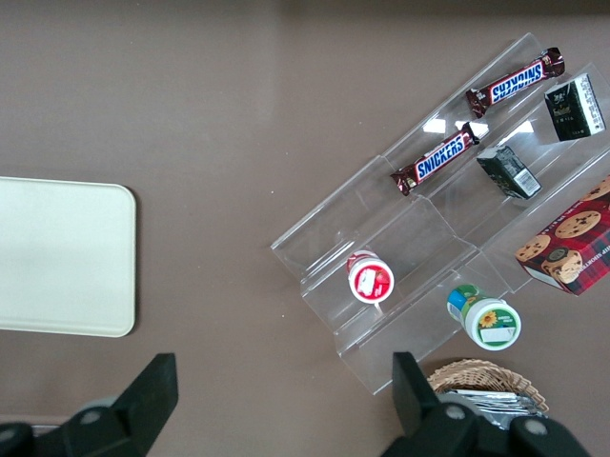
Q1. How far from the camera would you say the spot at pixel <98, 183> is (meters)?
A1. About 0.601m from the camera.

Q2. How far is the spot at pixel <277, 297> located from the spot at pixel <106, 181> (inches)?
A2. I get 12.9in.

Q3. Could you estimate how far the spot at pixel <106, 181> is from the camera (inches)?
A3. Around 23.7in.

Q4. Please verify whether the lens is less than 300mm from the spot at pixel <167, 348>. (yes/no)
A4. no

